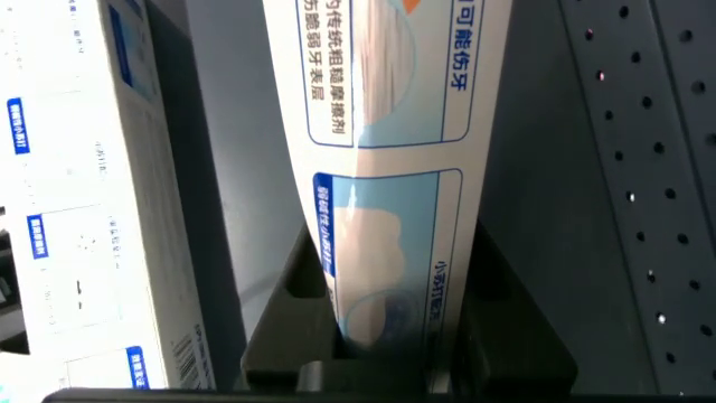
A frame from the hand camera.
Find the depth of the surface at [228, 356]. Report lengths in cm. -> I'd say 18.4cm.
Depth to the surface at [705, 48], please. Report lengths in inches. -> Depth: 6.5in.
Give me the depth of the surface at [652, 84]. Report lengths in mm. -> 188mm from the camera.
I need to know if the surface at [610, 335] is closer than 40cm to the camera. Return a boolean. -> true
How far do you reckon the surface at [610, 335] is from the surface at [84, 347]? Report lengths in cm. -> About 27.3cm apart.
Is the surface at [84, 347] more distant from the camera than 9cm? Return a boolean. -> true
